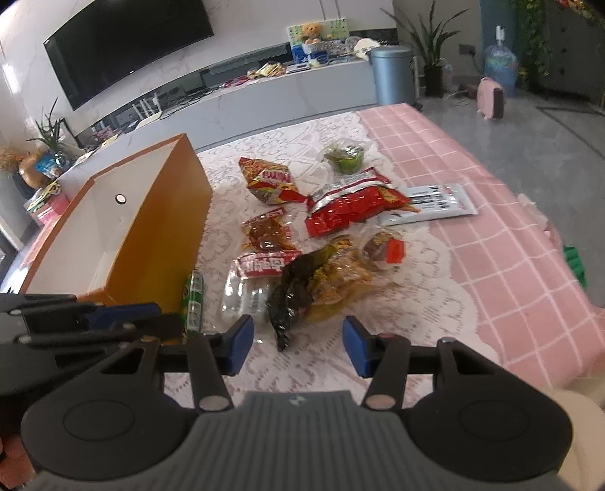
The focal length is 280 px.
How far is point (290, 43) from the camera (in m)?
1.440
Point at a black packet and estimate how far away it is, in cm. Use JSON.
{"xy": [295, 298], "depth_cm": 22.7}
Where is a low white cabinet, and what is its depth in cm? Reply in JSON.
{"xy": [284, 94], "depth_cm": 148.8}
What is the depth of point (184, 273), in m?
0.309
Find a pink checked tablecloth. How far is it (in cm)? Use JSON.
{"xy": [511, 264], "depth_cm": 23.5}
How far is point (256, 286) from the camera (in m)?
0.275
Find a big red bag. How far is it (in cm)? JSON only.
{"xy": [348, 212], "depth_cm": 31.0}
